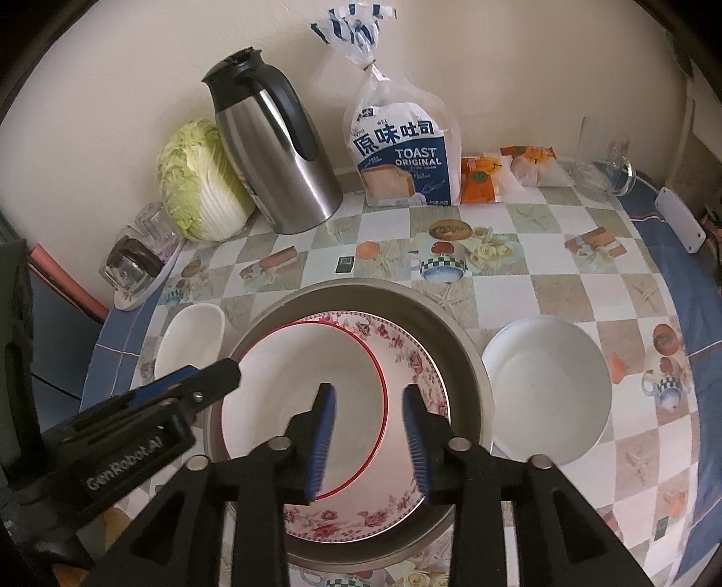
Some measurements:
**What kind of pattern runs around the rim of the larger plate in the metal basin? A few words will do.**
Pink and red flowers

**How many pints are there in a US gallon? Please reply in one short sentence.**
There are eight pints in a US gallon.

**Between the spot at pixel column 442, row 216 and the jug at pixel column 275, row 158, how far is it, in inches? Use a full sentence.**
The distance separating the jug at pixel column 275, row 158 and the spot at pixel column 442, row 216 is roughly 8.9 inches.

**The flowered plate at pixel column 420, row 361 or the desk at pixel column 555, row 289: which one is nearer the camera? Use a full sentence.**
Comparing the flowered plate at pixel column 420, row 361 with the desk at pixel column 555, row 289, the nearer to the camera is the flowered plate.

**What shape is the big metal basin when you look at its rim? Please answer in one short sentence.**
The basin's rim is round.

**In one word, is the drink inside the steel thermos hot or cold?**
Unknown

